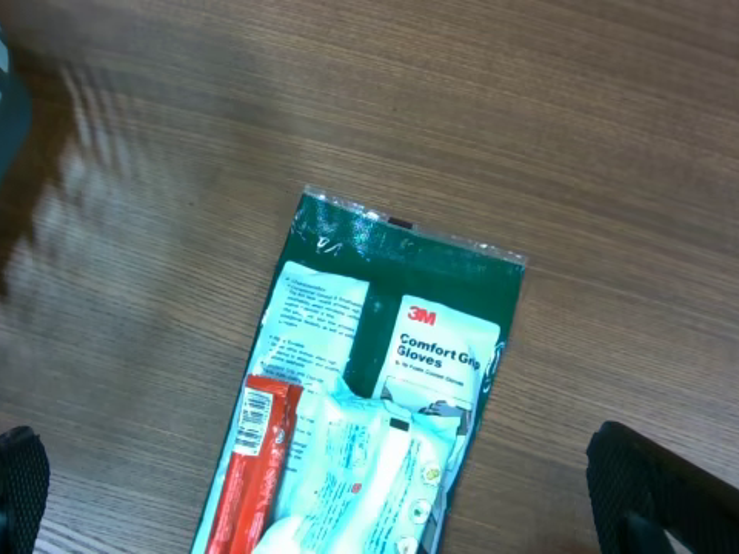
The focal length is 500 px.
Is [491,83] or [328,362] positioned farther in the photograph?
[491,83]

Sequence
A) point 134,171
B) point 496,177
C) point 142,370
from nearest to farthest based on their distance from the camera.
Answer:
point 142,370, point 134,171, point 496,177

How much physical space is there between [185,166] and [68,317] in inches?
4.50

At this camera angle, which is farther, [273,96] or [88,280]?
[273,96]

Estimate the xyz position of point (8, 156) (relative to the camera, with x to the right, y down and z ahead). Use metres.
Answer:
(-0.219, -0.073, 0.284)

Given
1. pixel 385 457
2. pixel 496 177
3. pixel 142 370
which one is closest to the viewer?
pixel 385 457

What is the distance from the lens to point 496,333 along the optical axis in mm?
304

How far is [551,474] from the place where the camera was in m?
0.295

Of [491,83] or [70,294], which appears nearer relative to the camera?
[70,294]

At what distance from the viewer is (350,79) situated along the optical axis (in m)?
0.327

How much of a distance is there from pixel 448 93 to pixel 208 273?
0.194 metres

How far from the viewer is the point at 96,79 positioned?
0.308 meters

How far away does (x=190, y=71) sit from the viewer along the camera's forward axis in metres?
0.316

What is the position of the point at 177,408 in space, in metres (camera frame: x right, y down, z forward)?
(-0.110, 0.075, 0.277)

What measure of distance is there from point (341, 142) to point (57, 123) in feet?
0.591

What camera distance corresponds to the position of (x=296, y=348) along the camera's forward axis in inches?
11.30

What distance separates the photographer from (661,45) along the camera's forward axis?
0.355 meters

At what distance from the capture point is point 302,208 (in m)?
0.307

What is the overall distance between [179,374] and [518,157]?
9.80 inches

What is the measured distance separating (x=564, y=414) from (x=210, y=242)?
23.4 cm

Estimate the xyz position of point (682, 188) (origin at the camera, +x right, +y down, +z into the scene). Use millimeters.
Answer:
(201, -57, 338)

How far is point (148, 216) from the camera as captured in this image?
0.969ft

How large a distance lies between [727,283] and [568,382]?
0.402 ft
